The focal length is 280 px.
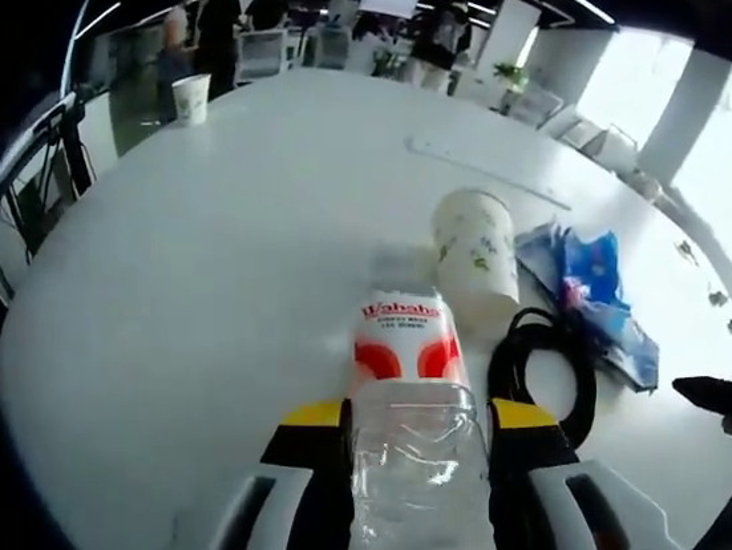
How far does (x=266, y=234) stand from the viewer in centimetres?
22.7

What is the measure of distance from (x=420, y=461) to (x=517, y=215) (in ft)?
1.07

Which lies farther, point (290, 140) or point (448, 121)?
point (448, 121)

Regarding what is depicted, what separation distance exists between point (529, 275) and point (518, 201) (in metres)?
0.16

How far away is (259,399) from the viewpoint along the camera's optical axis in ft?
0.47

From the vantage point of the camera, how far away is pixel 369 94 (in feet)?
1.91

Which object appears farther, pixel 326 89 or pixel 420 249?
pixel 326 89

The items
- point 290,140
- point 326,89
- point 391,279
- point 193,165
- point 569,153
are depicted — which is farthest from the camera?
point 569,153

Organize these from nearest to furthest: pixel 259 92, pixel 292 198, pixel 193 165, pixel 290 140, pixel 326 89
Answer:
pixel 292 198 < pixel 193 165 < pixel 290 140 < pixel 259 92 < pixel 326 89

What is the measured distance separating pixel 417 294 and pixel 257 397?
10.9 cm

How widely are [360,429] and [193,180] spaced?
0.31 metres

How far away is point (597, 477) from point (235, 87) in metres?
2.89

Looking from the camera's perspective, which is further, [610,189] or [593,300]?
[610,189]

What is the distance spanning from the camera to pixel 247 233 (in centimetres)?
22.4

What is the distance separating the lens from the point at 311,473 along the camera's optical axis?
0.06 metres

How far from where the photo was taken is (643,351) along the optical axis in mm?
173

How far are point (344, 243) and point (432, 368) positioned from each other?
146 millimetres

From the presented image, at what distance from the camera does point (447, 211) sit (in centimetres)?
19.7

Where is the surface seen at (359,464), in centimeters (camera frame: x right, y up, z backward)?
(-0.5, -6.6, -8.3)

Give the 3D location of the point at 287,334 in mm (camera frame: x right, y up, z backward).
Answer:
(-51, -37, -173)

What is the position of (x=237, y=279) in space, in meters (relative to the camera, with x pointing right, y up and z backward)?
(-0.096, -0.003, -0.193)

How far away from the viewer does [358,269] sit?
0.22m

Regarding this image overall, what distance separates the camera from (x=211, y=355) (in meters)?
0.15
